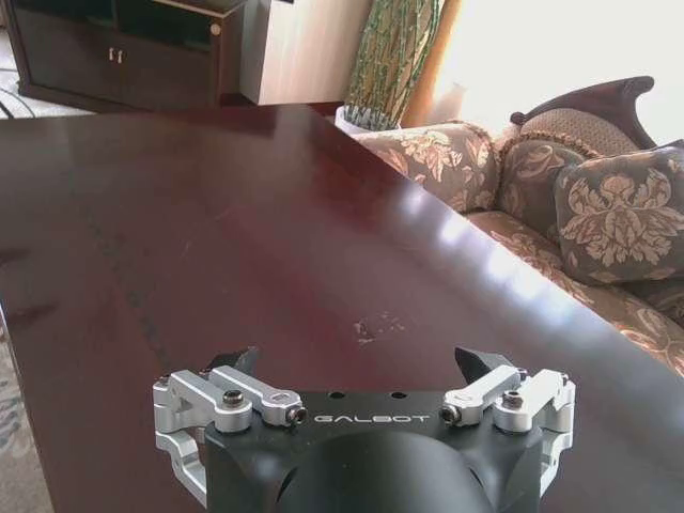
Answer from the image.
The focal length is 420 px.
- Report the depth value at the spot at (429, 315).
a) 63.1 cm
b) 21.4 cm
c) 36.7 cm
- c
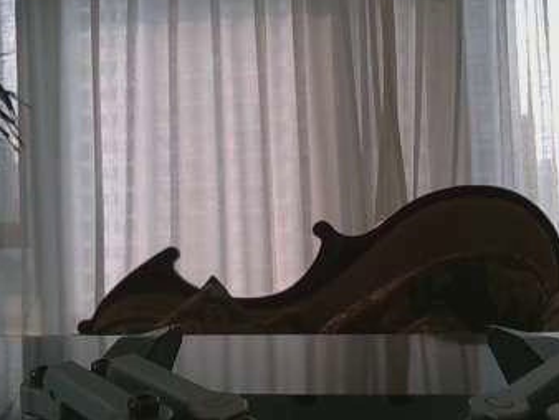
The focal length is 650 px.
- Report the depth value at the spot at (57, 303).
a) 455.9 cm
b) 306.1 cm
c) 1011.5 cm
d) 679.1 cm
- b
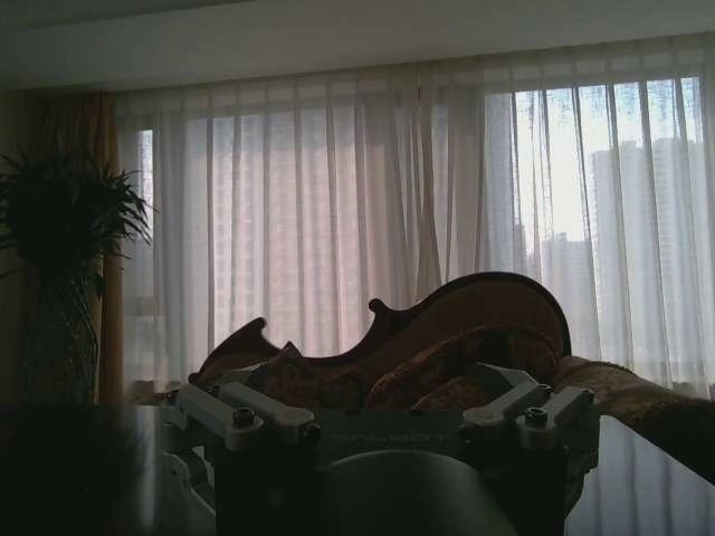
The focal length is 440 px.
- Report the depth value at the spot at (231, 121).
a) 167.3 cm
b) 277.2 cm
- b
